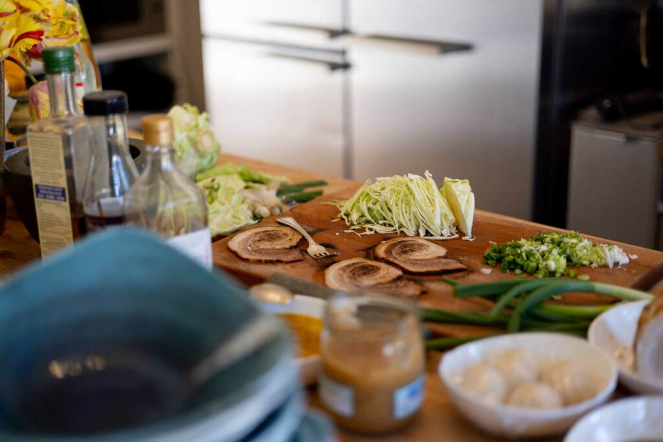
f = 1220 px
### Is the breadth of the bottle with gold cap at (169, 195) smaller than 0.5 feet?
Yes.

### How far into the scene is the soy sauce bottle at (107, 160), counting from the camera? Roughly is fine.
Roughly 5 feet.

### Which is physically bigger? the bottle with green cap at (59, 156) or the white ceramic bowl at (517, 415)
The bottle with green cap.

### Tell me how far into the scene the bottle with gold cap at (169, 195) sits, measured from the camera. Roughly is fine.
Roughly 5 feet.

### Can the hand, opened 0.19 feet, get around the bottle with green cap at (59, 156)?
No.

